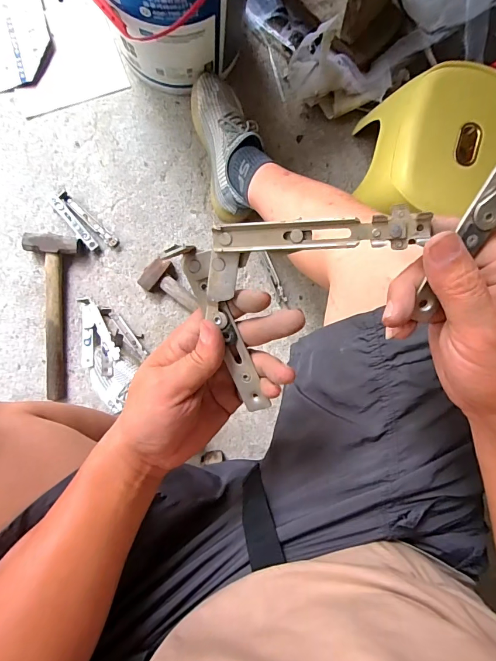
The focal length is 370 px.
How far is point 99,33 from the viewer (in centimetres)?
78.9

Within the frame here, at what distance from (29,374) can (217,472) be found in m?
0.506

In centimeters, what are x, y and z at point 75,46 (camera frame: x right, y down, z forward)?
(-36.8, -60.7, 79.0)

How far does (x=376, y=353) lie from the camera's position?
0.396 m

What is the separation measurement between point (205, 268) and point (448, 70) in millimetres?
639

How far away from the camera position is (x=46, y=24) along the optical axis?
78.2 cm

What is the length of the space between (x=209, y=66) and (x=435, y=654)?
91.7 cm

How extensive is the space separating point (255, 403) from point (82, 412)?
26.5 cm

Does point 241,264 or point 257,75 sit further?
point 257,75

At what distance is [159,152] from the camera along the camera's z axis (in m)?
0.806

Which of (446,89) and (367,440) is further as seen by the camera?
(446,89)

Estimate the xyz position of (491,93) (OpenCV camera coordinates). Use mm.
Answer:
(407, -398, 620)

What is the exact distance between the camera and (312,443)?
0.418 m

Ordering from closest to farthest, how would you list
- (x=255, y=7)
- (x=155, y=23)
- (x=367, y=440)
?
(x=367, y=440)
(x=155, y=23)
(x=255, y=7)

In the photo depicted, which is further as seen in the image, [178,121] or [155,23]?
[178,121]

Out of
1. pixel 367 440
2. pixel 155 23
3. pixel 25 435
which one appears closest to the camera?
pixel 25 435

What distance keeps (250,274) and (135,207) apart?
28.7 centimetres

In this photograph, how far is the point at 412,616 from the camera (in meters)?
0.264

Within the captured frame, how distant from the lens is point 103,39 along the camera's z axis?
0.792 metres

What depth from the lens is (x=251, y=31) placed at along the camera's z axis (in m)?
0.812

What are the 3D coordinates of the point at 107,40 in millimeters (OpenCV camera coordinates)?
(-300, -622, 792)

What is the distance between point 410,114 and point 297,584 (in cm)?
70.5

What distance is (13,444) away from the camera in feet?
1.102
